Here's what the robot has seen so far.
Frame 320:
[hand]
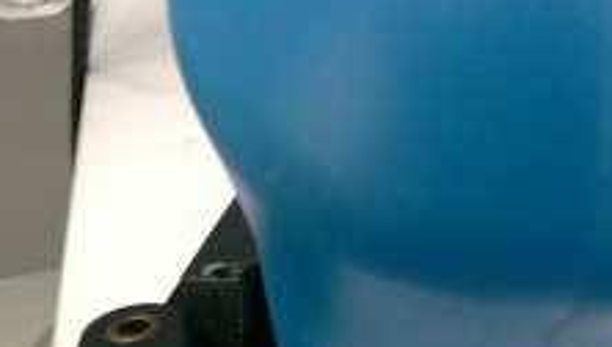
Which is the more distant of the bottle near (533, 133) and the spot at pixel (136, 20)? The spot at pixel (136, 20).
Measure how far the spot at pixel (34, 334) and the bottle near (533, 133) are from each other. 44.9 cm.
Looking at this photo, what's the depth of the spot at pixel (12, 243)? 120.2 cm.
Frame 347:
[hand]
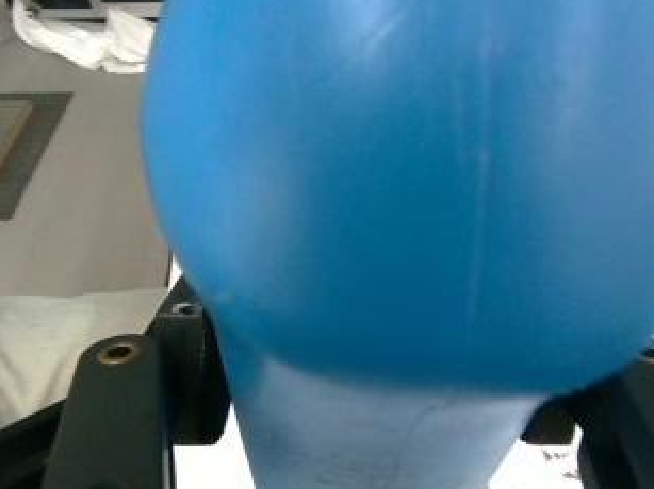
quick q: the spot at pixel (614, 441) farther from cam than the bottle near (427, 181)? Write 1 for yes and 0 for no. 1
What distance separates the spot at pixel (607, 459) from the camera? 6.6 cm.
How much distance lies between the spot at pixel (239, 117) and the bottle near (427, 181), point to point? 1.9 cm.
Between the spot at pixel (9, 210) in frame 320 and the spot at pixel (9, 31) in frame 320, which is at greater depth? The spot at pixel (9, 31) in frame 320.
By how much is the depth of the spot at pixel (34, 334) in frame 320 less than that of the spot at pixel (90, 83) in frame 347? 127.5 cm.
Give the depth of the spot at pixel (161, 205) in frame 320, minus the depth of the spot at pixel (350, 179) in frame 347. 26.9 cm.
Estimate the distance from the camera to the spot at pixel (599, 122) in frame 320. 4.0 cm.
